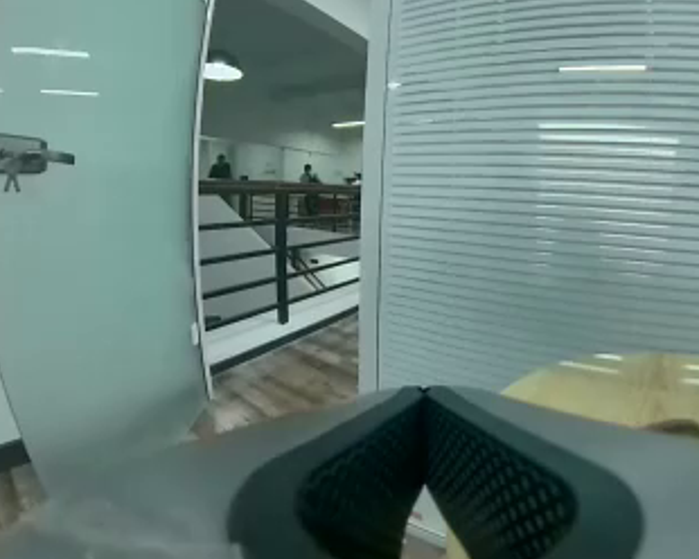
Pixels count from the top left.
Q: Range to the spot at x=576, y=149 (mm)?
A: Around 481 mm.
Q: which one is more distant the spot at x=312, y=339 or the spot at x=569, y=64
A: The spot at x=312, y=339.
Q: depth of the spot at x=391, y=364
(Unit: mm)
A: Around 816 mm.
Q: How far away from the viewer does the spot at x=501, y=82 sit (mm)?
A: Around 524 mm.
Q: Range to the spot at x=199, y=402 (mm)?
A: Around 1488 mm.
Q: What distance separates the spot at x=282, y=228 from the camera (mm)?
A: Around 2034 mm.
